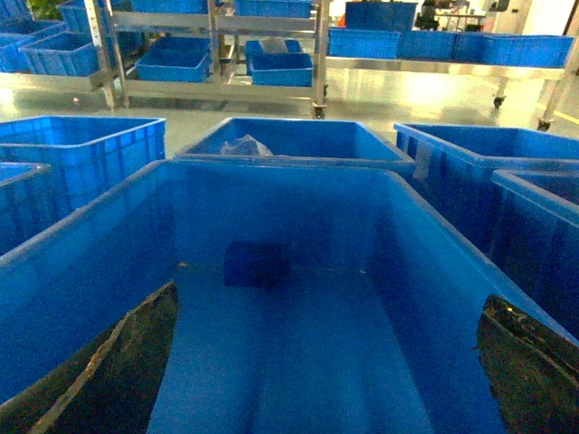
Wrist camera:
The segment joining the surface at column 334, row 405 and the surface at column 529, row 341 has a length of 294 millimetres.
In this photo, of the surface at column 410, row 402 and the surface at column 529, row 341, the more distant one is the surface at column 410, row 402.
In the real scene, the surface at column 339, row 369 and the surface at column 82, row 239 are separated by 270 millimetres, point to point.
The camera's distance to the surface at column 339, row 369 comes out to 375 millimetres.
